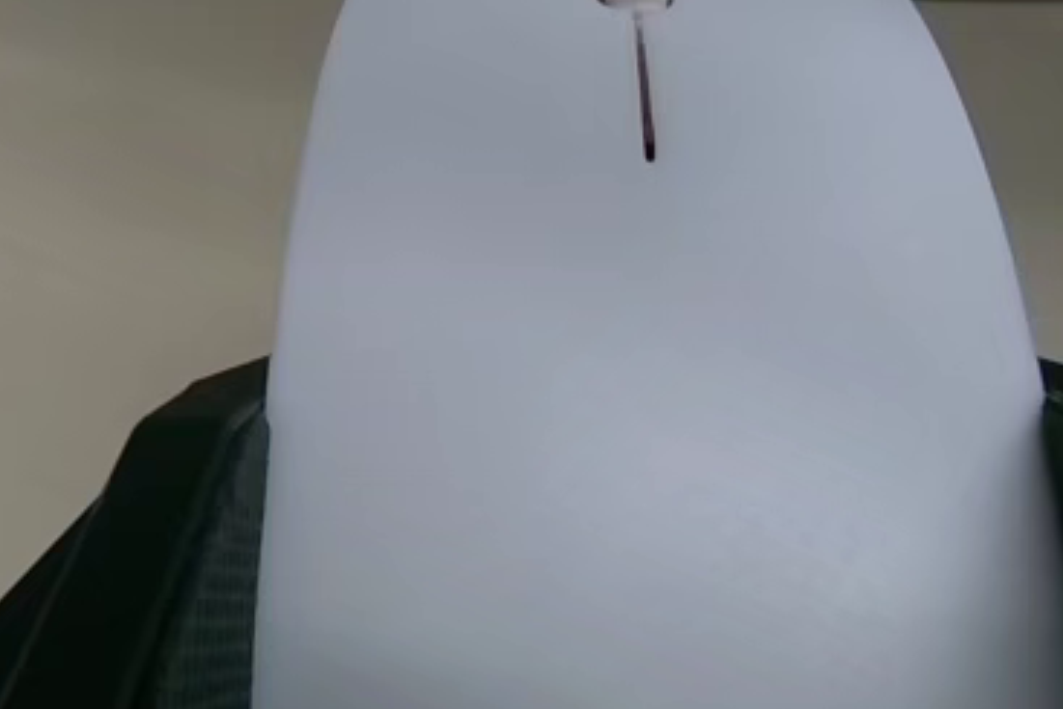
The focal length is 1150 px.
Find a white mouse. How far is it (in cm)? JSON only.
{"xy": [673, 649], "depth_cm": 6.9}
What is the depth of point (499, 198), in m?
0.087
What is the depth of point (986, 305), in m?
0.083
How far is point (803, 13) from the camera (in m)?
0.104
